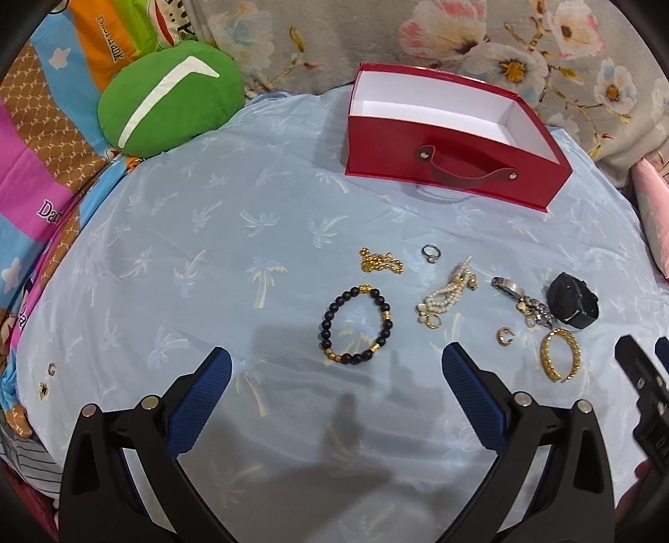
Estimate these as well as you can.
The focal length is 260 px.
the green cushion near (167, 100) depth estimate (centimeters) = 37
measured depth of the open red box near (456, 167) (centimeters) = 28
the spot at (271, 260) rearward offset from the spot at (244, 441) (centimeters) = 10
